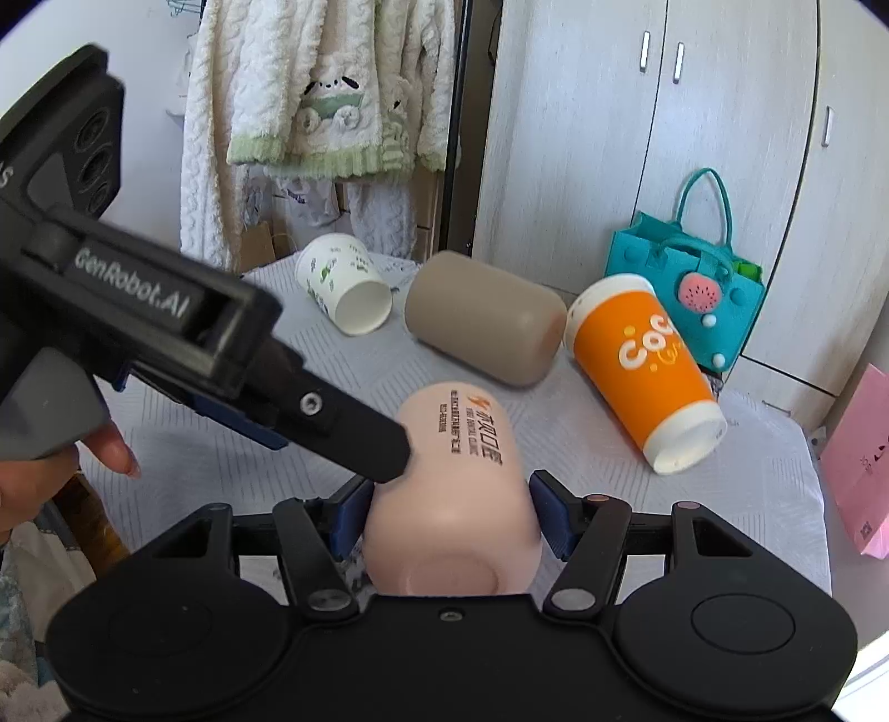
<question>If I'm facing the camera, should I look to my left or right of the orange cup at (622,337) to find the white printed paper cup at (334,269)?</question>
<answer>right</answer>
<question>Scanning the image from left to right, is the white printed paper cup at (334,269) passed before the brown cup at (492,319)?</question>
<answer>yes</answer>
